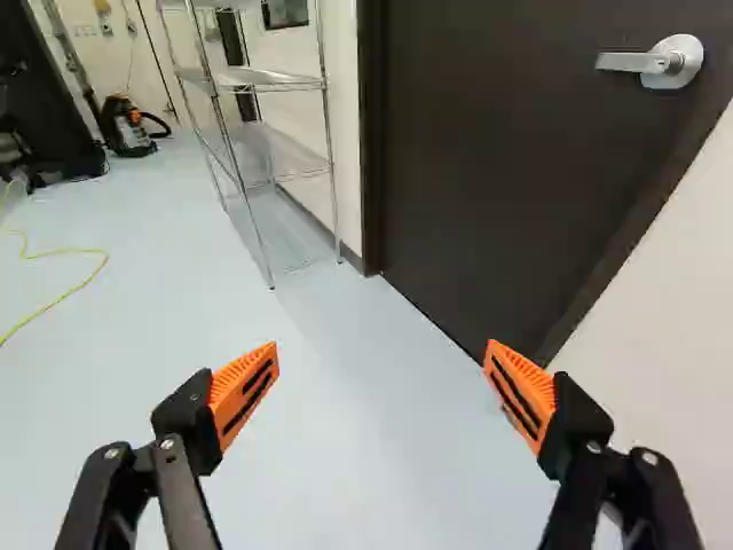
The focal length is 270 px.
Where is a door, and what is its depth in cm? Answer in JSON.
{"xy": [493, 172], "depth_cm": 72.6}
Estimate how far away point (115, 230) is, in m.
1.851
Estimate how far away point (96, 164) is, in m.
2.578
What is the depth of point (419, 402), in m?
0.959
